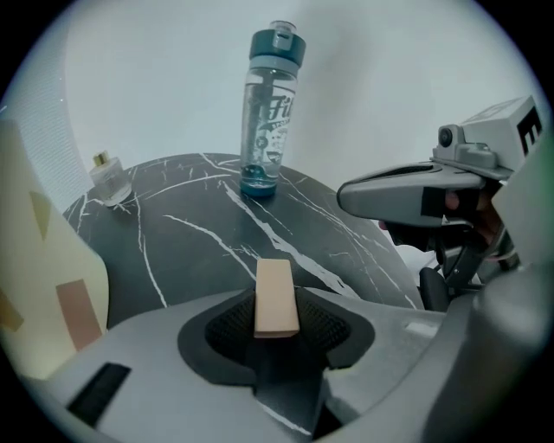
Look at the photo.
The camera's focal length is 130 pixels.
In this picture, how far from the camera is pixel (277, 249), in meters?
0.16 meters
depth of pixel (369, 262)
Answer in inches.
7 inches
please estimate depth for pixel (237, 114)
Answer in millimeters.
345 millimeters
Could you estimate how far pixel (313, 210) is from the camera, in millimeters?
235 millimeters
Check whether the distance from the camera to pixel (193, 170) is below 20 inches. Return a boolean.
true
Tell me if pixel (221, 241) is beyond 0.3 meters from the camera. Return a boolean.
false
